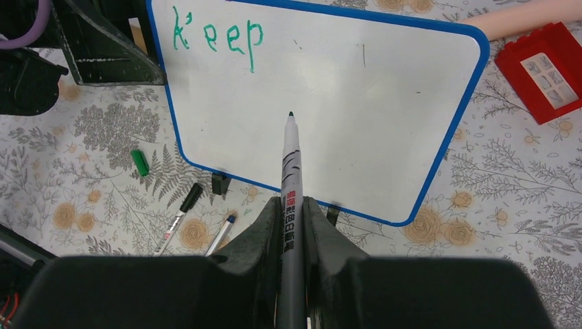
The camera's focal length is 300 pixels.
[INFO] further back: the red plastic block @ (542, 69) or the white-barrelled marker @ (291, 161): The red plastic block.
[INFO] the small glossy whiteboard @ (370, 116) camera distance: 26.6 cm.
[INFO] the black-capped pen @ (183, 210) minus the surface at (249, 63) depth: 12.1 cm.
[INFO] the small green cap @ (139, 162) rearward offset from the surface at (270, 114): 12.2 cm.
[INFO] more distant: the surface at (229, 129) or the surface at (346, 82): The surface at (229, 129).
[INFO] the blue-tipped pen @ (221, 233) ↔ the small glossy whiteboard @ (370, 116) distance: 24.0 cm.
